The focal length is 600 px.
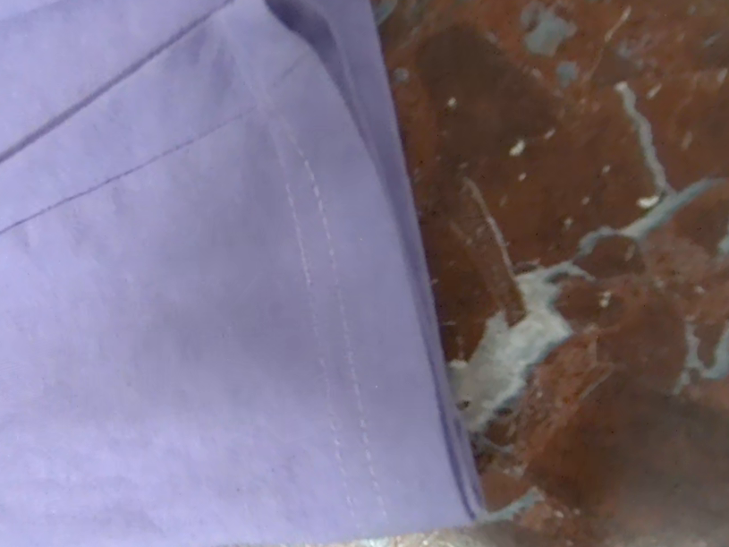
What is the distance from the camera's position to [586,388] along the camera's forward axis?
0.427 feet

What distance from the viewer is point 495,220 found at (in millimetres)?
130

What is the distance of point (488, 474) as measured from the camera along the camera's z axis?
13.3cm

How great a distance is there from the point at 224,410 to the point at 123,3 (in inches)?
3.59

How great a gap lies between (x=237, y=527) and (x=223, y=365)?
0.035m

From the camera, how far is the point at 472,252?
0.429ft

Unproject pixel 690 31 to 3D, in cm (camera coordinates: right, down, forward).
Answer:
(5.3, -3.9, 12.4)

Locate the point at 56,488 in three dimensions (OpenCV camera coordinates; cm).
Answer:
(-8.0, 5.3, 14.2)

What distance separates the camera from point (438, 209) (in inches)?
5.17

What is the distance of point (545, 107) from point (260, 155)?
5.5cm

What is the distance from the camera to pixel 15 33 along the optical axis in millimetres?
136

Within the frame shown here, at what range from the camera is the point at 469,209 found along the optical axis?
0.428 ft

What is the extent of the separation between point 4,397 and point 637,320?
14.5 centimetres

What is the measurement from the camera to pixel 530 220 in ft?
0.424

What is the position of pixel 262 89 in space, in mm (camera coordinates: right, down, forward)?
(-22, -35, 125)

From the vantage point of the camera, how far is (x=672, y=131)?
0.411 ft

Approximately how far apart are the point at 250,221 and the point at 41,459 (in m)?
0.082

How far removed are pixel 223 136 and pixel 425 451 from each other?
0.074m
